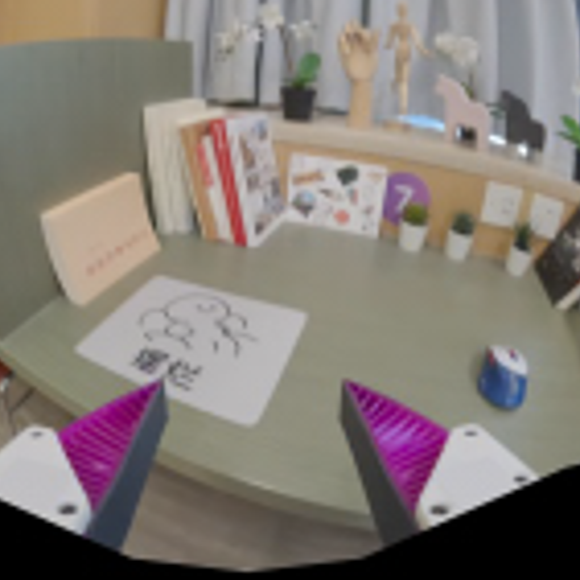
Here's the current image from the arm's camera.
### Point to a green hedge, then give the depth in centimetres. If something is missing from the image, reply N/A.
N/A

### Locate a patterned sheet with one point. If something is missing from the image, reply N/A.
(195,331)

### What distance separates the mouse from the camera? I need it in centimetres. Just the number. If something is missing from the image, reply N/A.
37.6

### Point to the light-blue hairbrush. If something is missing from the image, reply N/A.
N/A

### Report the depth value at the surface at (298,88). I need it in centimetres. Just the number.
71.3

